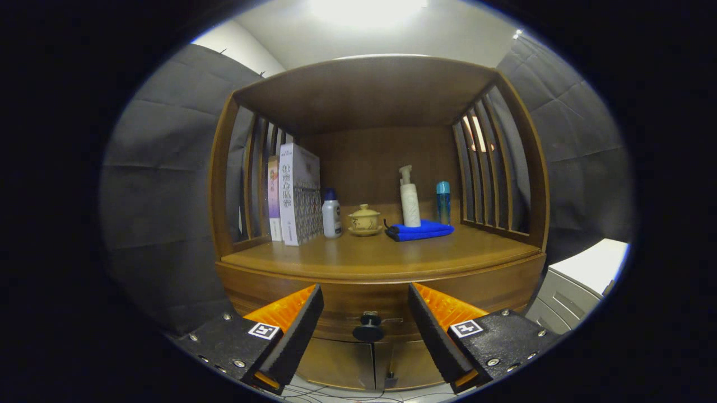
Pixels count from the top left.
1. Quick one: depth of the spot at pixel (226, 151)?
From the lens, the spot at pixel (226, 151) is about 25.0 centimetres away.
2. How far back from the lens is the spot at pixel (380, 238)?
The distance from the camera to the spot at pixel (380, 238) comes out to 40.7 centimetres.
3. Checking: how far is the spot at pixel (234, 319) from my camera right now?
The depth of the spot at pixel (234, 319) is 6.2 centimetres.
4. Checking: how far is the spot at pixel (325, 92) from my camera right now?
The spot at pixel (325, 92) sits 30.5 centimetres from the camera.
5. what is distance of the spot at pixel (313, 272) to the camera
The depth of the spot at pixel (313, 272) is 21.9 centimetres.
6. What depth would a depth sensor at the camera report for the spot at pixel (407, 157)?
From the viewpoint of this photo, the spot at pixel (407, 157) is 53.0 centimetres away.
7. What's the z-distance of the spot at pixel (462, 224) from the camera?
From the lens, the spot at pixel (462, 224) is about 49.3 centimetres away.
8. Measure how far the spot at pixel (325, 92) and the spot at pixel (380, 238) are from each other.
Measured point to point, the spot at pixel (325, 92) and the spot at pixel (380, 238) are 39.1 centimetres apart.
